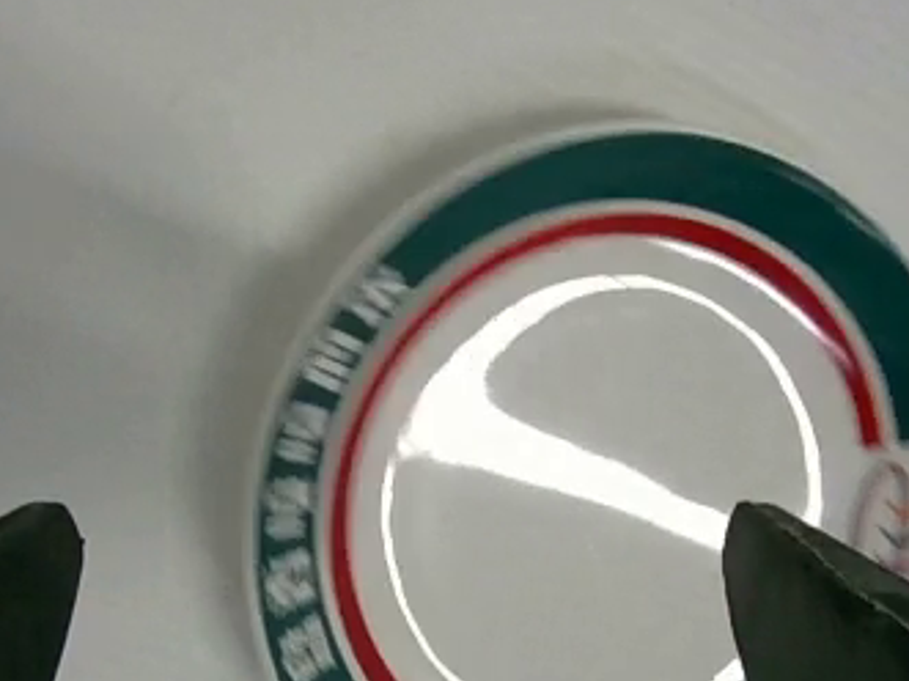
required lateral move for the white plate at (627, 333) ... Right.
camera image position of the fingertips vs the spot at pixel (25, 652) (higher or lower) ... Higher.
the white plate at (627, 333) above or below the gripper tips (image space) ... Above.
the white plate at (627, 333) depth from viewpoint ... 27.2cm.
